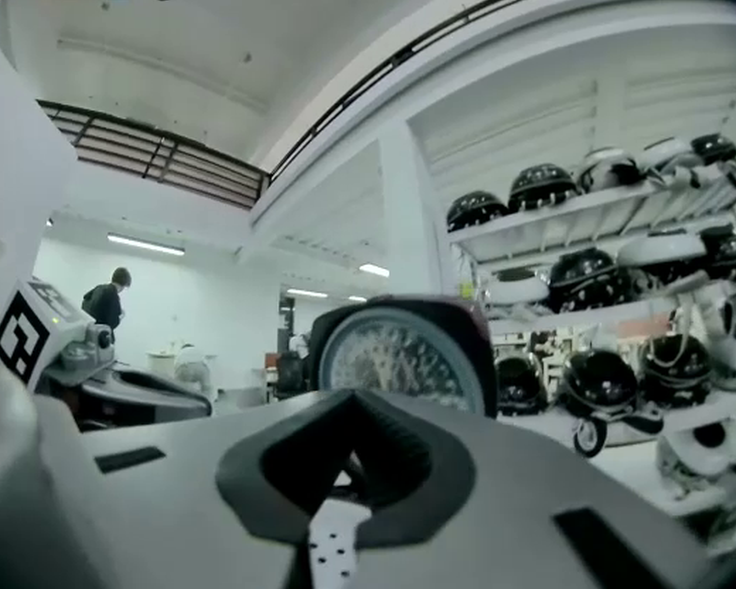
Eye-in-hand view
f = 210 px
Question: Guess how far the point at (181, 125) is from the lens. (in feet) Roughly is fine.
Answer: Approx. 11 ft

Question: When you look at this picture and think about how far things are from the camera, which would you say is nearer, the point at (265, 390) or the point at (191, 313)?
Answer: The point at (191, 313)

Question: Next, the distance between the point at (425, 237) and the point at (514, 128). (in feet) Roughly is fine.
Answer: Approx. 5 ft

Question: Assess if the point at (312, 211) is at a larger distance from the camera than the point at (425, 237).
Answer: Yes

Question: Is the distance from the camera to the point at (221, 256) smaller than the distance from the camera to the point at (514, 128)?
Answer: No

